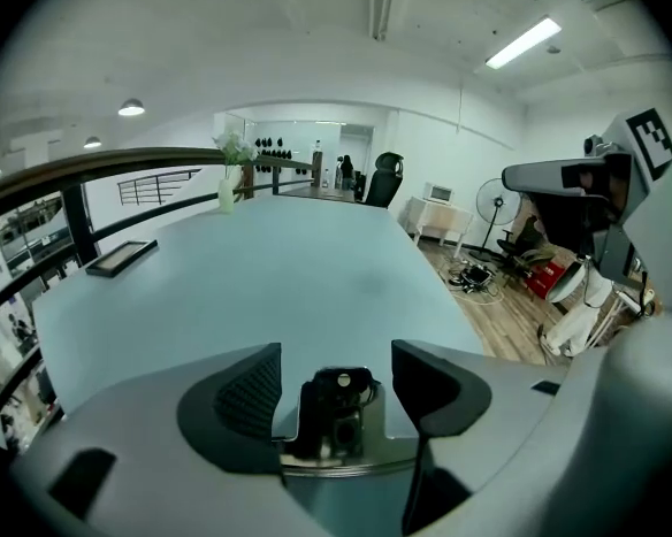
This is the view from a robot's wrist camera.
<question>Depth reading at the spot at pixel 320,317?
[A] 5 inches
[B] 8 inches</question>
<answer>[B] 8 inches</answer>
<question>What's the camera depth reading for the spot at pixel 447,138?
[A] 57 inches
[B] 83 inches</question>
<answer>[B] 83 inches</answer>
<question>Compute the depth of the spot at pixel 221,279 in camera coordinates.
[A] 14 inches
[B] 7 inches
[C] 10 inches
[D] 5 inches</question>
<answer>[C] 10 inches</answer>
